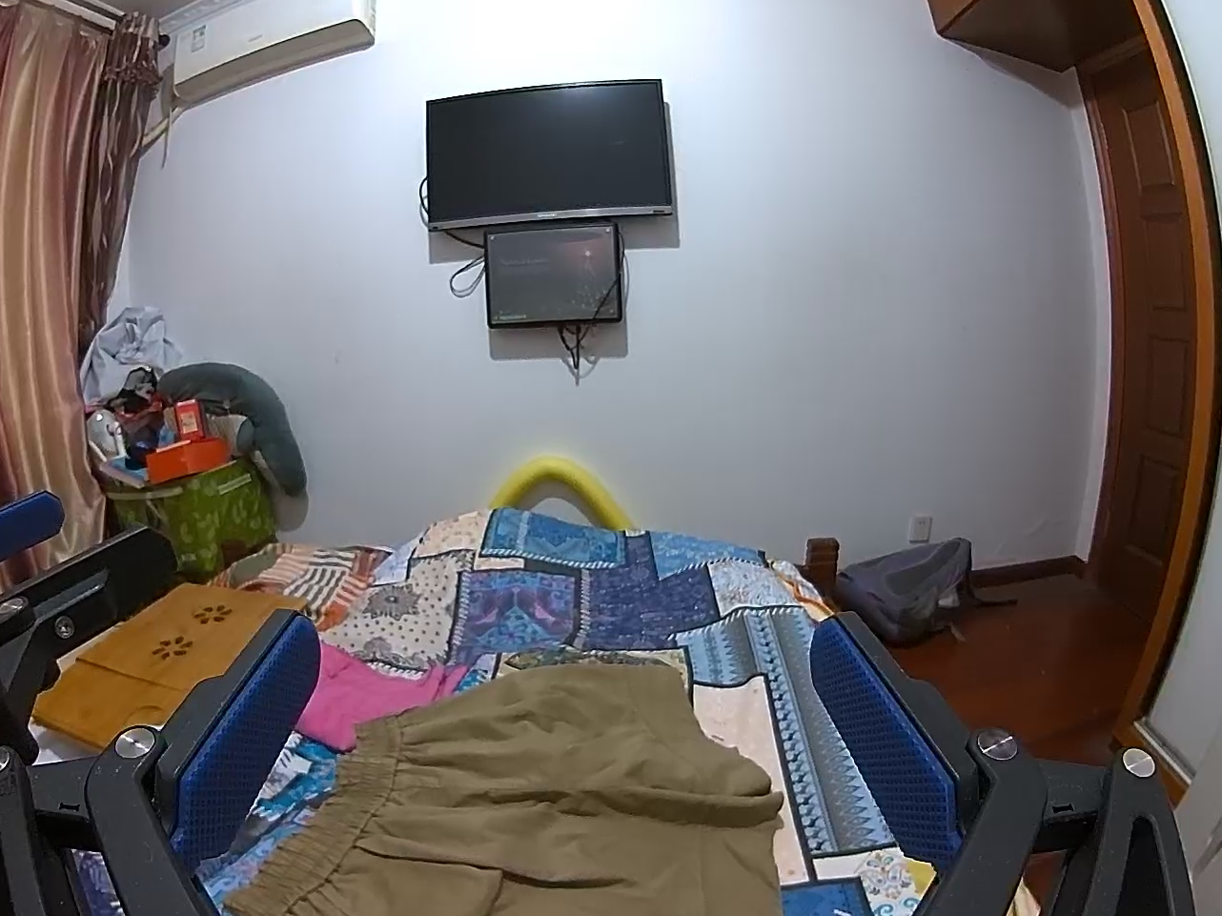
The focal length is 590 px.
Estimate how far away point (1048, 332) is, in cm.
155.3
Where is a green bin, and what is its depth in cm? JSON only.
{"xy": [197, 524], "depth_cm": 147.3}
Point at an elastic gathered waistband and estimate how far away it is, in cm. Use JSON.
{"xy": [314, 834], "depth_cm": 34.1}
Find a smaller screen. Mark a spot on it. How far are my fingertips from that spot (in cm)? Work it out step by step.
Where the fingertips would meet: pixel (567, 618), depth: about 12.9 cm
Smaller screen: pixel (553, 276), depth: about 162.7 cm
Ahead = object depth - fingertip depth = 162.7 - 12.9 = 149.8 cm
Right of the fingertips: about -2.7 cm
Down from the fingertips: about -54.6 cm
Total distance = sqrt(ahead^2 + right^2 + down^2) = sqrt(149.8^2 + (-2.7)^2 + (-54.6)^2) = 159.5 cm
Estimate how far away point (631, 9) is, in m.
1.48
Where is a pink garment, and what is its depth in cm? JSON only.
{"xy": [370, 697], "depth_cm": 69.0}
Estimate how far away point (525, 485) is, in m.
1.81
